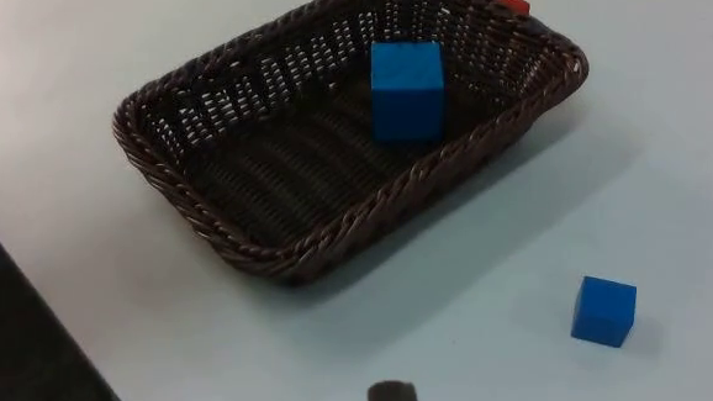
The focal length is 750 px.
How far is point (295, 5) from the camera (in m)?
0.690
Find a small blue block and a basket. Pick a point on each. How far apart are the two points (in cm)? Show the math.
Small blue block: at (603, 320), depth: about 42.7 cm
Basket: at (249, 136), depth: about 55.9 cm
Difference in the image plane: about 24.9 cm
Depth difference = 55.9 - 42.7 = 13.2 cm
Distance = sqrt(difference in the image plane^2 + depth difference^2) = sqrt(24.9^2 + 13.2^2) = 28.2 cm
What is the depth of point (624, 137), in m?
0.562
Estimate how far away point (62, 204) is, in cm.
53.0
